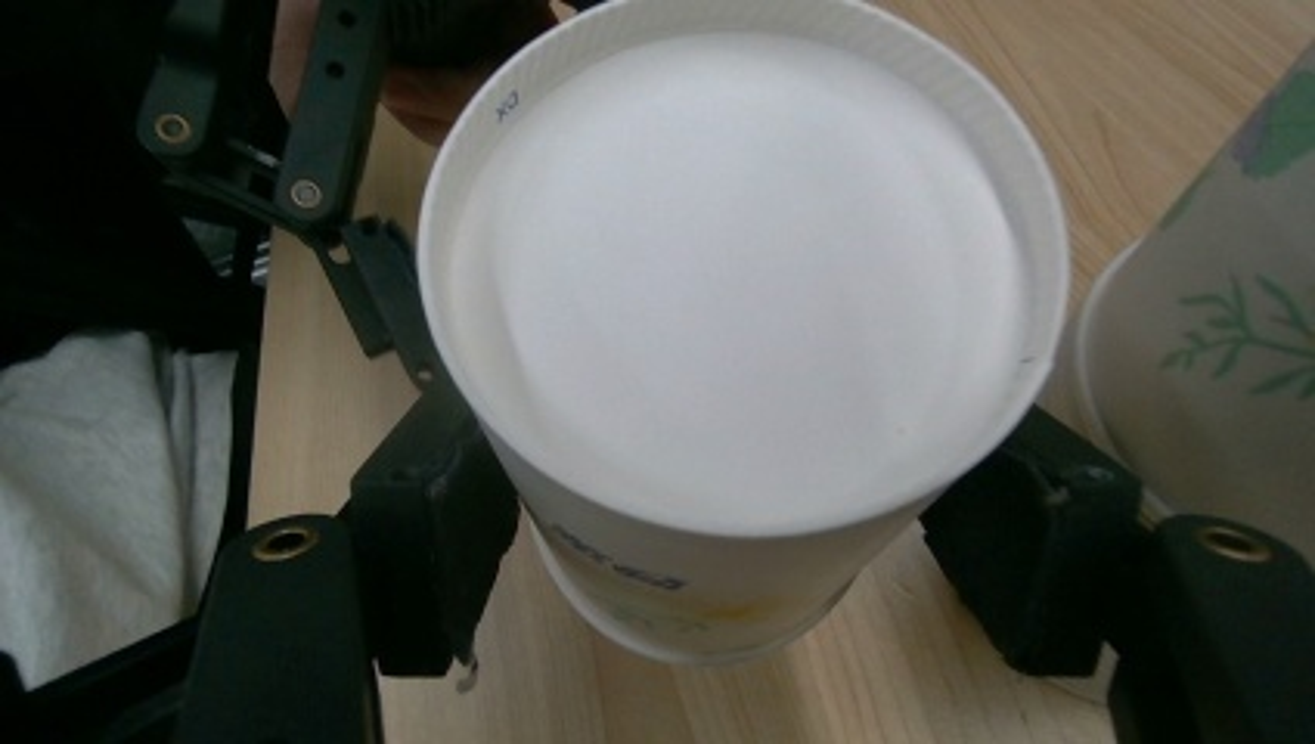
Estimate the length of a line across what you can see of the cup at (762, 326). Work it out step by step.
Real size ≈ 6.3 cm
Endpoints: (508, 67), (931, 498)
Apparent size = √((931 − 508)² + (498 − 67)²) = 604 px
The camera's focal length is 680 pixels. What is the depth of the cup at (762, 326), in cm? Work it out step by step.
Depth = focal length × real size / apparent size = 680 × 6.3 / 604 = 7.1 cm
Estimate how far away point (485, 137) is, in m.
0.075
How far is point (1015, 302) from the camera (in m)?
0.068
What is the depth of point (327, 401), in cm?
26.1
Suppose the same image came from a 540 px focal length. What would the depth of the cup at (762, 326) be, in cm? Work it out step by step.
Depth = focal length × real size / apparent size = 540 × 6.3 / 604 = 5.6 cm
